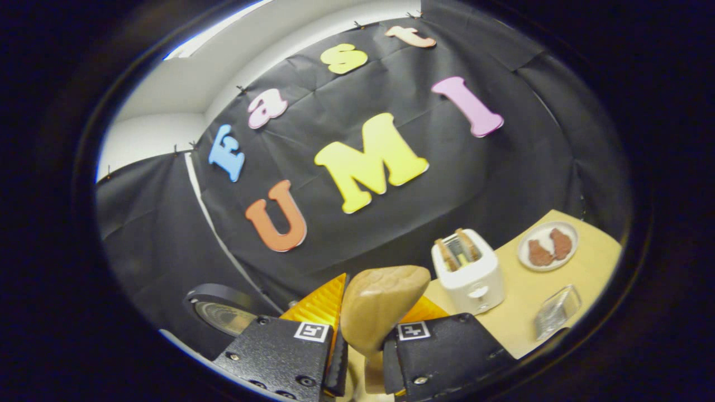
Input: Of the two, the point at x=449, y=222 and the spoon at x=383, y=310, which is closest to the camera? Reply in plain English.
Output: That would be the spoon at x=383, y=310.
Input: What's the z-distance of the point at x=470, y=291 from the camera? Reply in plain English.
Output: 26.8 cm or so.
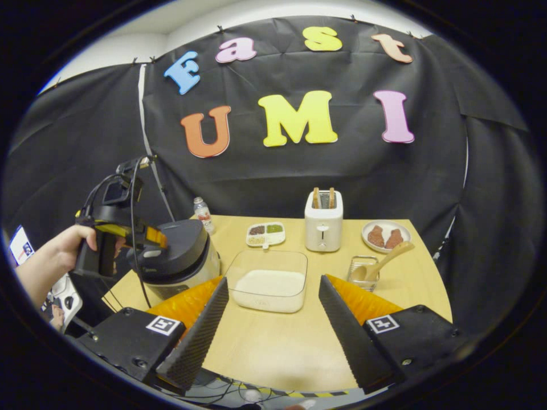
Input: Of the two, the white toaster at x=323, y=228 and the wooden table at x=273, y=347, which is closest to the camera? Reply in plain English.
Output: That would be the wooden table.
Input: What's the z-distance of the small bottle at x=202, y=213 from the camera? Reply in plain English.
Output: 77.7 cm or so.
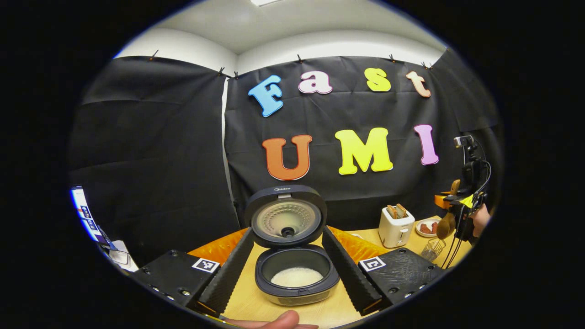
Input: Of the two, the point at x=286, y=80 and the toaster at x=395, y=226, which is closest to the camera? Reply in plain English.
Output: That would be the toaster at x=395, y=226.
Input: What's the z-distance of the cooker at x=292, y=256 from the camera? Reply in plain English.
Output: 37.3 cm or so.
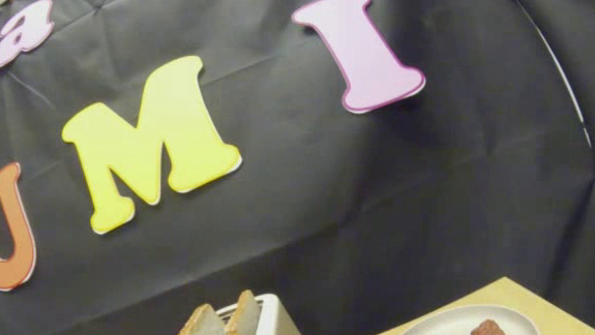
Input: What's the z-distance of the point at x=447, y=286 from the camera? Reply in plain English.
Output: 57.2 cm or so.
